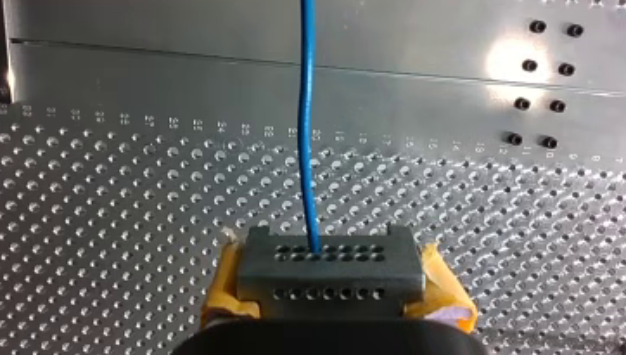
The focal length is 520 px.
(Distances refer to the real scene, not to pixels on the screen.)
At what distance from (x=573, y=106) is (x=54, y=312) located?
497mm

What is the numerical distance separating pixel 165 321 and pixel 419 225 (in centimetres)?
25.4

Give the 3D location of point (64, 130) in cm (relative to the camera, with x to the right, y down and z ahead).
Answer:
(-20.7, -3.9, 44.1)

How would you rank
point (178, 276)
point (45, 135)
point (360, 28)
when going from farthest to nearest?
point (178, 276) → point (45, 135) → point (360, 28)

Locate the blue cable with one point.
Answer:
(305, 106)

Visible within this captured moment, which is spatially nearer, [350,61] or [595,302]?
[350,61]

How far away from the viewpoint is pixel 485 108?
43.3cm

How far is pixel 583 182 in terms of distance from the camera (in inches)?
17.75

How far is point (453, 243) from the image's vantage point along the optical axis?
0.468 metres

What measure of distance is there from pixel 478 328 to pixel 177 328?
28.8cm

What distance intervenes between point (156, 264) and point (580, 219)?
1.255ft

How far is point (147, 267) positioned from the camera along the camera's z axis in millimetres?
477

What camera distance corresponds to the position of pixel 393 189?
454 mm

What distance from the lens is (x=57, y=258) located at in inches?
18.68

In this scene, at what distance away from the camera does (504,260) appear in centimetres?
47.3

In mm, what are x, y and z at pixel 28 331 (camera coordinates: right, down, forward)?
(-270, 146, 497)

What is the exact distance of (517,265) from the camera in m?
0.474

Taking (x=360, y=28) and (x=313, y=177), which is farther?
(x=313, y=177)
